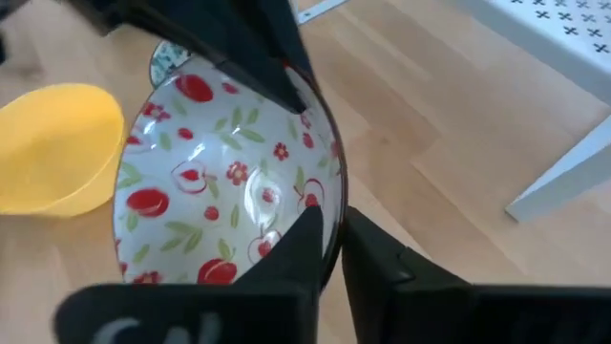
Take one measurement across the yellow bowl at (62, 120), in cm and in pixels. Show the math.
Actual size: about 12.4 cm
Opposite edges: (62, 84), (62, 216)
Apparent size = 216 - 84 = 132 px
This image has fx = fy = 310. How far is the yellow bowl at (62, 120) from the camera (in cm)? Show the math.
Depth = focal length * actual size / apparent size = 310 * 12.4 / 132 = 29.1 cm
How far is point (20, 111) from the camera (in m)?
0.28
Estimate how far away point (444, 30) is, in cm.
39.2
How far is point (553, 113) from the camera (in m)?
0.31
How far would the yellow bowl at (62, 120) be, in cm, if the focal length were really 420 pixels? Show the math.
Depth = focal length * actual size / apparent size = 420 * 12.4 / 132 = 39.5 cm
